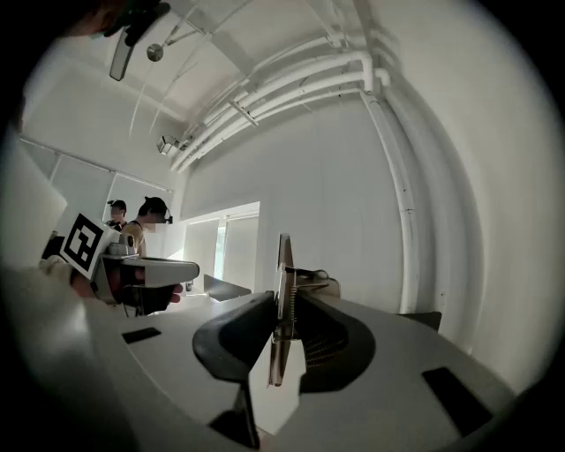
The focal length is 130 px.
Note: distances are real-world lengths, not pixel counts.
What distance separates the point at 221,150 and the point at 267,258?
2275 millimetres

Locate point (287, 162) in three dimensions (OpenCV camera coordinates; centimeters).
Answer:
(4.4, -66.2, 132.8)

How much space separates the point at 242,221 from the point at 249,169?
2.240 ft

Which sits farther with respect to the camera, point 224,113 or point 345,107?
point 224,113

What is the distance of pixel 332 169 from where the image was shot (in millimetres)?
1070

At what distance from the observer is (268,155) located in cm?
149.8

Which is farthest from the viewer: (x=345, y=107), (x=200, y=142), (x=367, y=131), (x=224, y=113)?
(x=200, y=142)

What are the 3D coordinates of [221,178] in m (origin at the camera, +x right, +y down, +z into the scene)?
(-0.963, -0.731, 1.906)

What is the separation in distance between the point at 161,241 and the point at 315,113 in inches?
135.24

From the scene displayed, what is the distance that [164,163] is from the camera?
231.0 centimetres

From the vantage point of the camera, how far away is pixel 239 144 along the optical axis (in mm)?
1929

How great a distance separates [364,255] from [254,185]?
1.276m

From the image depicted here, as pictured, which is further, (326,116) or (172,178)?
(172,178)

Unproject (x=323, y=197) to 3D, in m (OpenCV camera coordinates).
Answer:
(0.330, -0.233, 1.052)

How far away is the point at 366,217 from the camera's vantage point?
2.834ft

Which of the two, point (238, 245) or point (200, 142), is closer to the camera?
point (238, 245)

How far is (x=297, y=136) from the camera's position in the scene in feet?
4.454

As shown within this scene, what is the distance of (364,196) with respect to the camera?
0.902 metres

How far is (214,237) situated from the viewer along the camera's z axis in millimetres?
1922

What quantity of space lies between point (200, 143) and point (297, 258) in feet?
8.568

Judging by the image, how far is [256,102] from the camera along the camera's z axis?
140.8 centimetres

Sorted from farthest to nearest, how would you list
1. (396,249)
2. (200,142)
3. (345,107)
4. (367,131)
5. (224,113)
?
1. (200,142)
2. (224,113)
3. (345,107)
4. (367,131)
5. (396,249)

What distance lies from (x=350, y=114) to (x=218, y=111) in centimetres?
192.5
